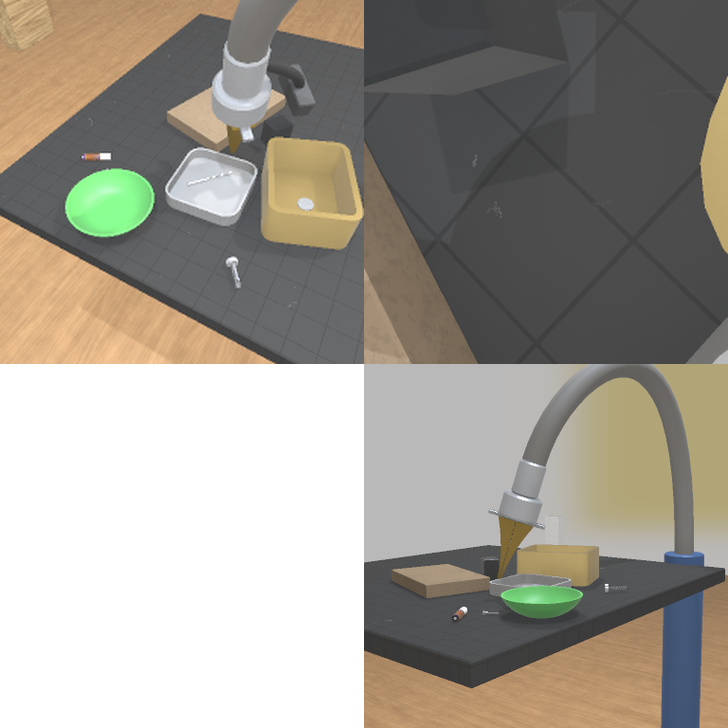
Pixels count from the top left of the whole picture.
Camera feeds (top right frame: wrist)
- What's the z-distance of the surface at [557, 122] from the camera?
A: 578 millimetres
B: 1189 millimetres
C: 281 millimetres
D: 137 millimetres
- D
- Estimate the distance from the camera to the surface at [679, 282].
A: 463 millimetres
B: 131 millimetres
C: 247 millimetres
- B
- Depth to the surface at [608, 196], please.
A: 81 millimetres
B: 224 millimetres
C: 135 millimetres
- C
